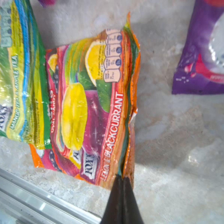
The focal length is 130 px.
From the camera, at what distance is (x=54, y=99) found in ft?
0.403

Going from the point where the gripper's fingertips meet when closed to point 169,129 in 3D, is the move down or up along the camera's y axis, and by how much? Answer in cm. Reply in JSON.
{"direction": "up", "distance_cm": 3.5}

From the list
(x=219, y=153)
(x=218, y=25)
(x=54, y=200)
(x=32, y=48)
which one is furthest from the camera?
(x=54, y=200)

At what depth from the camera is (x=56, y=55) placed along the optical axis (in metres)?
0.119

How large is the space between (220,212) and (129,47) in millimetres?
155

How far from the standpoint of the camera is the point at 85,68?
97 mm

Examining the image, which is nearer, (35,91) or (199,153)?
(199,153)

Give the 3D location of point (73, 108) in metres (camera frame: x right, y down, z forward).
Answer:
(-0.031, -0.002, 0.107)

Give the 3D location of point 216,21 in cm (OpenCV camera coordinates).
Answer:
(6.4, -5.1, 7.2)

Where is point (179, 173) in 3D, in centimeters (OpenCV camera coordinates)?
(6.5, 5.6, 11.6)

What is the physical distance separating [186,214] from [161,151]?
65 millimetres

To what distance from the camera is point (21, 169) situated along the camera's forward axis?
21.0 centimetres

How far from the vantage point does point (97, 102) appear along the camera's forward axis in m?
0.094

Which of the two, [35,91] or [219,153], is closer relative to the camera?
[219,153]

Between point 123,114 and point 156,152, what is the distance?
2.49 inches

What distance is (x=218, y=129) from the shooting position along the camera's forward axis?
0.098 m

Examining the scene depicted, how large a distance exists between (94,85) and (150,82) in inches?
2.04

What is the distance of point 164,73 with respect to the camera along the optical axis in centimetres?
10.7

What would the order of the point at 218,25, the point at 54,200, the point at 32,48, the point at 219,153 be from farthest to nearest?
the point at 54,200, the point at 32,48, the point at 219,153, the point at 218,25

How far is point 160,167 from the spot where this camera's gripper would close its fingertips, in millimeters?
50

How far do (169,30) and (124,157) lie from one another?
0.334ft

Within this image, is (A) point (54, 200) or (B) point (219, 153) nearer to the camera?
(B) point (219, 153)

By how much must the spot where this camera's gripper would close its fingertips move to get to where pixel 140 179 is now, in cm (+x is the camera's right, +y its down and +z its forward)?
(2.4, 1.7, 3.8)

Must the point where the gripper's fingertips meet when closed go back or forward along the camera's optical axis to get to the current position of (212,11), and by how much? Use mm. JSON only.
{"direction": "back", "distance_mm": 21}

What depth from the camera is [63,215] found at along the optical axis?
0.190m

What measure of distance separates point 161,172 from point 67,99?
0.362 feet

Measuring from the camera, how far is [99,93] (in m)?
0.092
